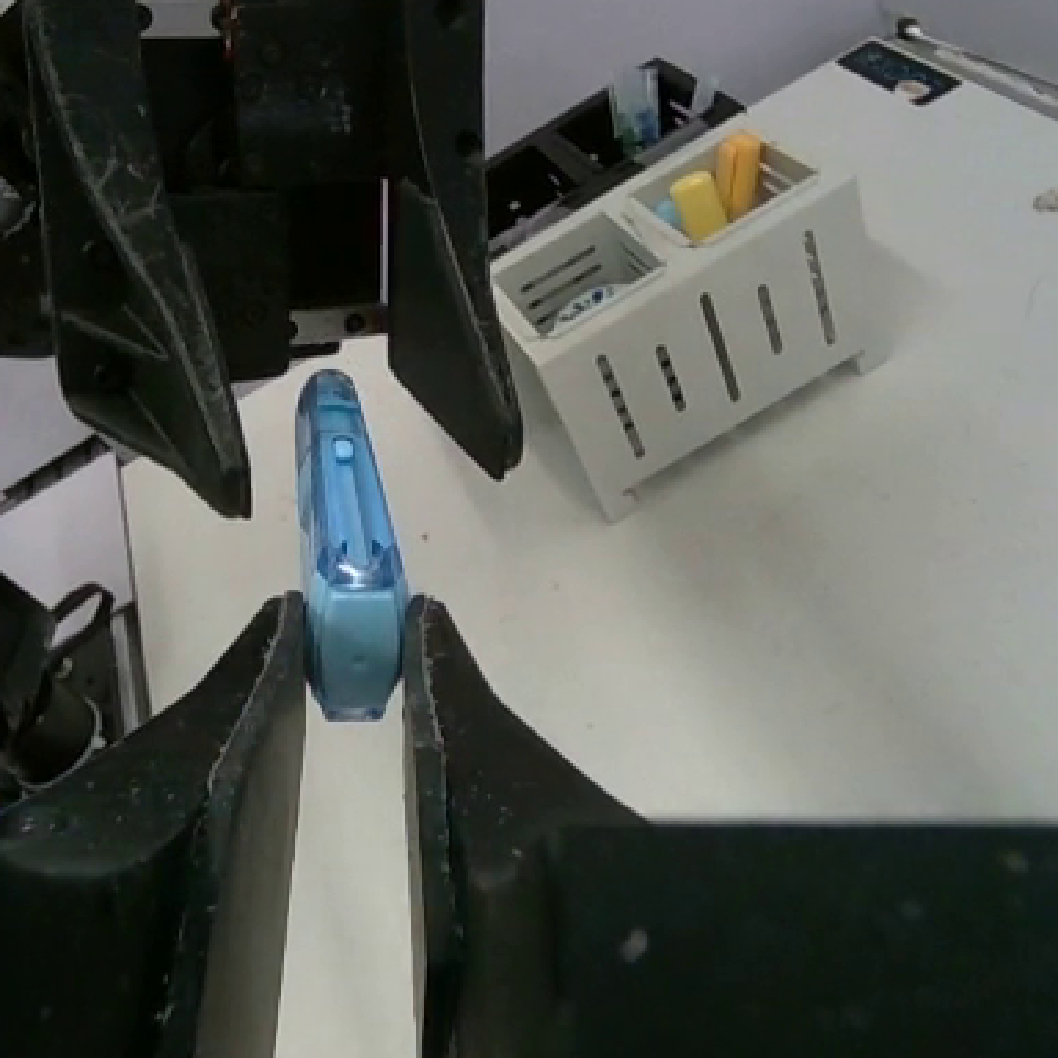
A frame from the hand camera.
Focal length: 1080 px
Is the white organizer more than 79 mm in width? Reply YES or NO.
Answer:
YES
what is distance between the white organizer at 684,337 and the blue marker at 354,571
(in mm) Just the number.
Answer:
466
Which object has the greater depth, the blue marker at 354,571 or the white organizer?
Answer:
white organizer
